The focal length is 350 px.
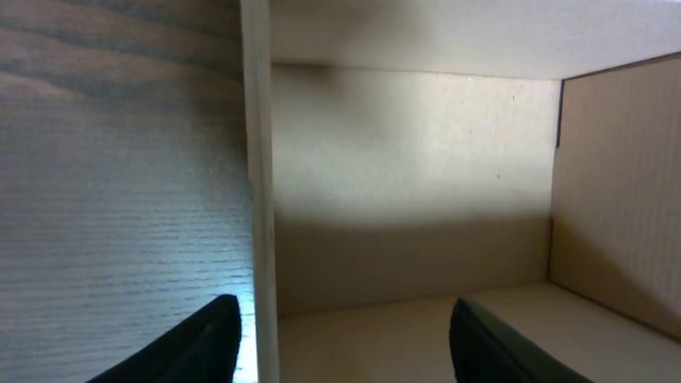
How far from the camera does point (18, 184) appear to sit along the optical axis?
14.5 cm

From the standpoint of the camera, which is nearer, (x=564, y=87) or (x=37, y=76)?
(x=37, y=76)

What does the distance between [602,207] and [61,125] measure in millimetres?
271

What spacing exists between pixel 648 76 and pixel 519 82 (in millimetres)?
58

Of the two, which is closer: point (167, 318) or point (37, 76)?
point (37, 76)

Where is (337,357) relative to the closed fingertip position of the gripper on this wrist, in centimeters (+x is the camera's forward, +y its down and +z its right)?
(5.2, 3.7, -0.1)

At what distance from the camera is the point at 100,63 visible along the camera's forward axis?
0.483 ft

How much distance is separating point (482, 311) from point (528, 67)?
14.6 cm

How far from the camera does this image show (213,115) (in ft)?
0.532

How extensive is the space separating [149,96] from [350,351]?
0.145m

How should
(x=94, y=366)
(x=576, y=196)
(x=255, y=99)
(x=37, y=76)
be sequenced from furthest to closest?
(x=576, y=196) > (x=94, y=366) > (x=37, y=76) > (x=255, y=99)

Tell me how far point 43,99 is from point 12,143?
0.072ft

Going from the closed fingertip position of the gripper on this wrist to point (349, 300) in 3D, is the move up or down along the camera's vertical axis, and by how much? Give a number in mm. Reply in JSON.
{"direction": "down", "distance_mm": 27}

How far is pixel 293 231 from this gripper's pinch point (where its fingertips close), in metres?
0.089

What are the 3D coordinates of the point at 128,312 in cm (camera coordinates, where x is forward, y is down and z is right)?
(16.4, 5.8, -10.3)

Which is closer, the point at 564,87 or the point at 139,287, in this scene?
the point at 139,287

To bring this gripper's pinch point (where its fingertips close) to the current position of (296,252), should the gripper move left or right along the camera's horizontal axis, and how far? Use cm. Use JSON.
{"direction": "left", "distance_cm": 2.4}

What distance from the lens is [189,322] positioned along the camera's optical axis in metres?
0.074

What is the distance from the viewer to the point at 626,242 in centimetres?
17.9

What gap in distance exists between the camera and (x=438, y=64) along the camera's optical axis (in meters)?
0.170

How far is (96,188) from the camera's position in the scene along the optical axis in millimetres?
153

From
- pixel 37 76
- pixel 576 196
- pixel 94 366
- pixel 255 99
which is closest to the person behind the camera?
pixel 255 99

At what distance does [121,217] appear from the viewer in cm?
15.8

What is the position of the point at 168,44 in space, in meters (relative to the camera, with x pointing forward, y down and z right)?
(0.153, -0.066, -0.078)

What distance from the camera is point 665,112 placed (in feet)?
0.520

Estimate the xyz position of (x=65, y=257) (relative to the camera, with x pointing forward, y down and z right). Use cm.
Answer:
(15.4, 3.0, -12.5)

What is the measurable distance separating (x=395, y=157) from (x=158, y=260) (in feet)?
0.427
